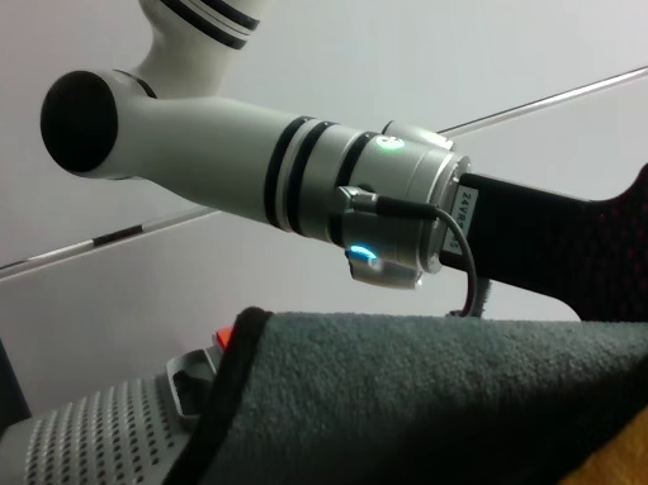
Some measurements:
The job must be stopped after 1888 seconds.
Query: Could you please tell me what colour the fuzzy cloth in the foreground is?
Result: Dark grey
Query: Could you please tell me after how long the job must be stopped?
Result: 1888 seconds
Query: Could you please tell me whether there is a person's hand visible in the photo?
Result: No, there is no person's hand visible in the photo.
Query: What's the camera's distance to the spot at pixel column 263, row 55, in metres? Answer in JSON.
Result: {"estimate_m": 0.661}
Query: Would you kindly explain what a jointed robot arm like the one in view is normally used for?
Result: It is normally used for moving and handling objects or tools automatically.
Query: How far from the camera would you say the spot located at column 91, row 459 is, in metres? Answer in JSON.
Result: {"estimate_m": 0.464}
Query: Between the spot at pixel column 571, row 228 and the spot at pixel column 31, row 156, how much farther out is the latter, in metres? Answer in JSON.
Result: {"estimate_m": 0.305}
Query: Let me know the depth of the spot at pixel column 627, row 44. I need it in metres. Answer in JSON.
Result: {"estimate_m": 0.772}
